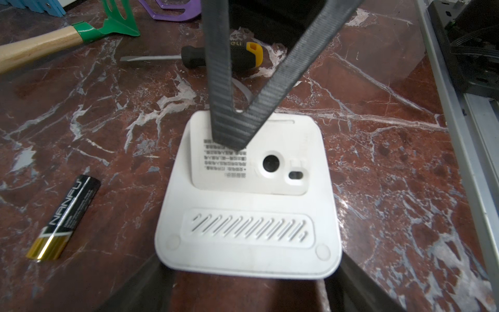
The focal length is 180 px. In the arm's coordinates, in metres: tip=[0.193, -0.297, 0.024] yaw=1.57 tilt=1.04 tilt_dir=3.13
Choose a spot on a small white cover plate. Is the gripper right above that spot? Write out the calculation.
Small white cover plate: pixel (269, 178)
Where the gripper would land: (249, 254)
Error right in the picture ≈ 0.009 m
Error up in the picture ≈ 0.027 m
Picture right, in the arm's axes = (cos(yaw), sin(yaw)) = (cos(1.57), sin(1.57)) = (0.001, 1.000)
Picture up, in the arm's axes = (-sin(yaw), cos(yaw)) = (-1.000, 0.001)
Move = error right · picture right + error up · picture up = 0.009 · (0.001, 1.000) + 0.027 · (-1.000, 0.001) = (-0.027, 0.009) m
New position = tip + move = (0.193, -0.297) + (-0.027, 0.009) = (0.166, -0.288) m
Distance to move = √((-0.027)² + 0.009²) = 0.028 m
Lined up (within 0.02 m)? 0.028 ≥ 0.02, so no
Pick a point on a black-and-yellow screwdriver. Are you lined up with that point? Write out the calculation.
Black-and-yellow screwdriver: pixel (245, 58)
Where the gripper would land: (249, 254)
Error right in the picture ≈ -0.004 m
Error up in the picture ≈ 0.168 m
Picture right, in the arm's axes = (cos(yaw), sin(yaw)) = (cos(1.57), sin(1.57)) = (0.001, 1.000)
Picture up, in the arm's axes = (-sin(yaw), cos(yaw)) = (-1.000, 0.001)
Move = error right · picture right + error up · picture up = -0.004 · (0.001, 1.000) + 0.168 · (-1.000, 0.001) = (-0.168, -0.004) m
New position = tip + move = (0.193, -0.297) + (-0.168, -0.004) = (0.025, -0.301) m
Distance to move = √((-0.168)² + (-0.004)²) = 0.168 m
Lined up (within 0.02 m)? 0.168 ≥ 0.02, so no
